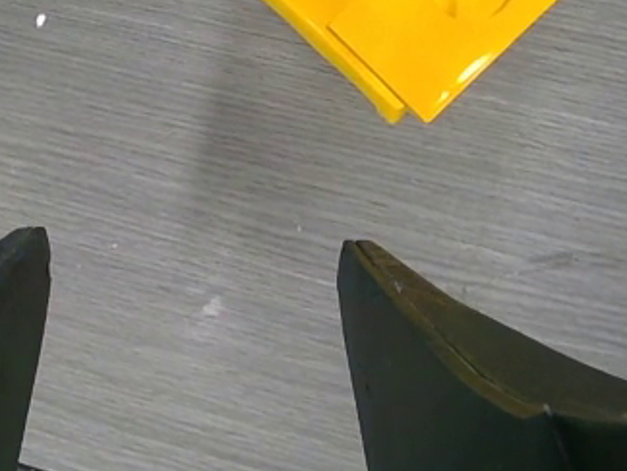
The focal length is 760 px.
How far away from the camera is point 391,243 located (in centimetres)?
30.8

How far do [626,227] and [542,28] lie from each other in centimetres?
8.2

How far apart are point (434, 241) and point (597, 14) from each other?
103mm

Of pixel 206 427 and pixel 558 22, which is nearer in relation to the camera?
pixel 558 22

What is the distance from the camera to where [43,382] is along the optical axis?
1.051ft

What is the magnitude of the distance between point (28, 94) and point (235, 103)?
0.282 ft

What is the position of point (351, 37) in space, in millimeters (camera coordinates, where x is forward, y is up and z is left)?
(203, 53, -10)

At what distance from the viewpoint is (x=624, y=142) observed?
300 millimetres

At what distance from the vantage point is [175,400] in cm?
32.2

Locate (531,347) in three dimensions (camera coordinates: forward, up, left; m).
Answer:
(0.098, -0.013, -0.026)

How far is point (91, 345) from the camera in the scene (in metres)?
0.317

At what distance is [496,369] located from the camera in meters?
0.088

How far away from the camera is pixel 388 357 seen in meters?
0.116

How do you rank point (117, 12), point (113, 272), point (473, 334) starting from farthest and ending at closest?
point (113, 272)
point (117, 12)
point (473, 334)

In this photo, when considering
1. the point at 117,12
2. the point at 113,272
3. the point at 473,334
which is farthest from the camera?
the point at 113,272

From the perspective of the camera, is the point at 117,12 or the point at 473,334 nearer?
the point at 473,334

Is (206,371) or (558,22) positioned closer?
(558,22)

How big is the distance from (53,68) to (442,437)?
25.1 centimetres

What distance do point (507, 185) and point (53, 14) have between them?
0.629 ft

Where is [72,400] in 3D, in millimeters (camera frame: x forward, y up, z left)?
(322, -71, 104)

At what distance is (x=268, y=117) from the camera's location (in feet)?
0.978

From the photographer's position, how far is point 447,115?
29.8cm

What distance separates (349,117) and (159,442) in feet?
0.520
